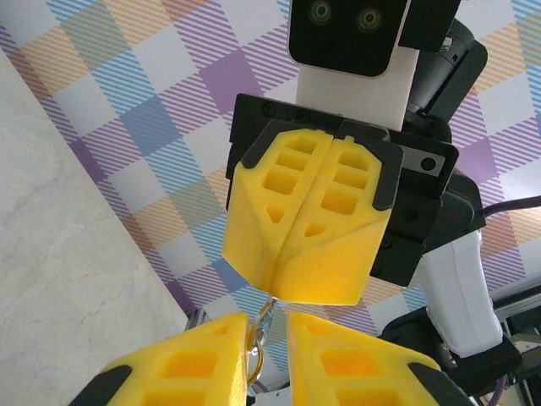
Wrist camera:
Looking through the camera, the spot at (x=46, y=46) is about 0.584 m away.
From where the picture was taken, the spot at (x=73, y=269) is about 0.460 m away.
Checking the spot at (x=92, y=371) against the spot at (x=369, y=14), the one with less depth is the spot at (x=369, y=14).
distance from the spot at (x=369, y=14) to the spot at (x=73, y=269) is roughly 0.485 m
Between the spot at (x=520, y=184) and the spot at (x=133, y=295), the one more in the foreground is the spot at (x=133, y=295).
